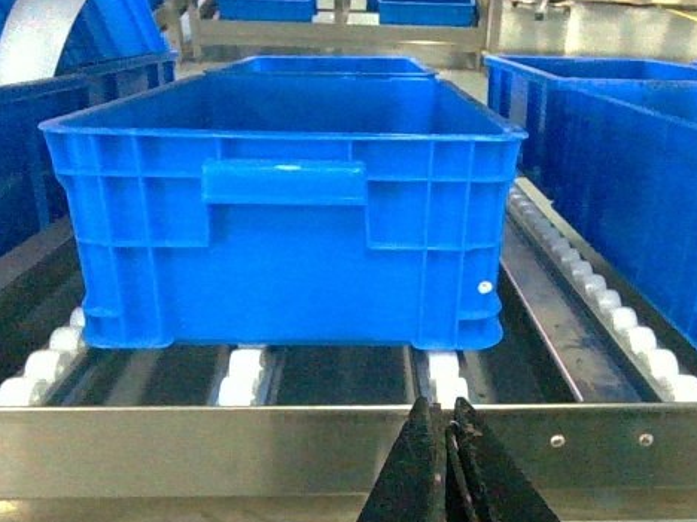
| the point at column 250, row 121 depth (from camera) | 79.7 cm. |
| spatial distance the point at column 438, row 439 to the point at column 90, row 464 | 34.1 cm. |
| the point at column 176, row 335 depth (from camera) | 45.3 cm. |
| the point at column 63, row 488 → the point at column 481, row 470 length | 36.7 cm. |
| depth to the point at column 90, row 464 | 36.8 cm. |
